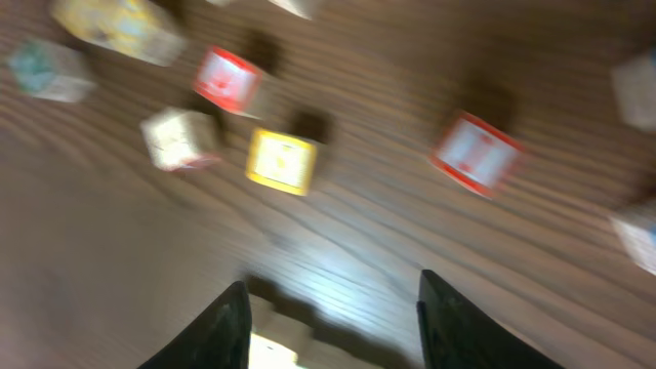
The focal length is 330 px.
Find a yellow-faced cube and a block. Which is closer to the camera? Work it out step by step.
Yellow-faced cube: at (283, 154), depth: about 18.6 cm
Block: at (48, 68), depth: about 23.3 cm
Depths: 18.6 < 23.3
Closer to the camera: yellow-faced cube
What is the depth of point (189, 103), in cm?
23.6
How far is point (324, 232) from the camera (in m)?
0.216
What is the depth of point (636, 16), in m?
0.160
